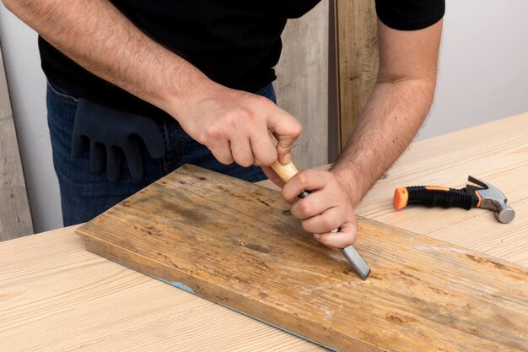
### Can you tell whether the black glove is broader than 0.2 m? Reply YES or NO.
NO.

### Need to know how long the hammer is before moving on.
Roughly 0.2 m.

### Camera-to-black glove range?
1.6 m or so.

